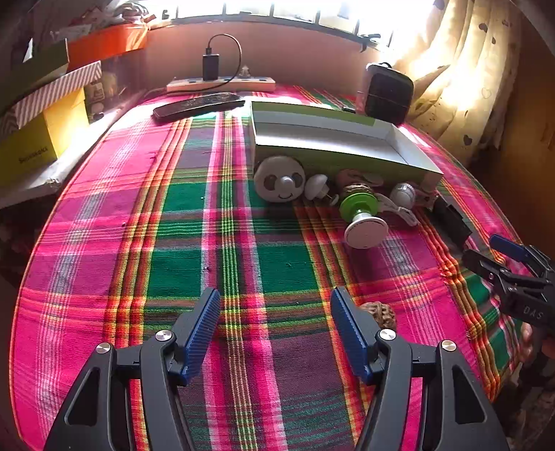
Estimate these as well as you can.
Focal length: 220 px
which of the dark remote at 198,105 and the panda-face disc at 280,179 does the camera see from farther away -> the dark remote
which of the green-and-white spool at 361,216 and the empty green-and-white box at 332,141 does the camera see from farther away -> the empty green-and-white box
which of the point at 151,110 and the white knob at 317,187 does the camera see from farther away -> the point at 151,110
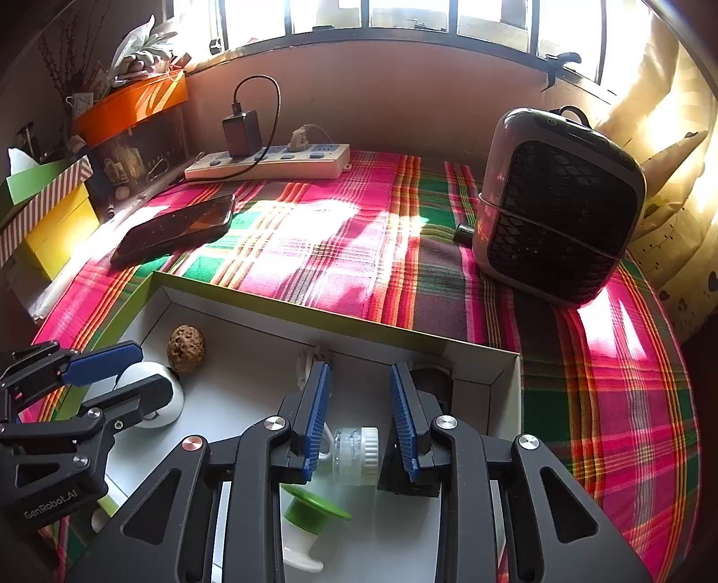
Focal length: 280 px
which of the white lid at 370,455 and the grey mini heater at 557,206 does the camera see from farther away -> the grey mini heater
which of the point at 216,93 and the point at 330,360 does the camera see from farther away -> the point at 216,93
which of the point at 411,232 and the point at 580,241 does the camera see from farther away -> the point at 411,232
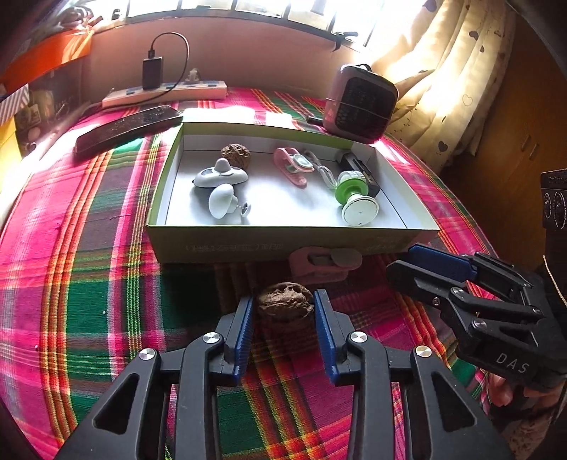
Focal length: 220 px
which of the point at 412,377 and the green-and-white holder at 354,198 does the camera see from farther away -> the green-and-white holder at 354,198
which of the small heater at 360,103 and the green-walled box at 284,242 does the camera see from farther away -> the small heater
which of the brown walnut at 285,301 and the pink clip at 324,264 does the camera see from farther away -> the pink clip
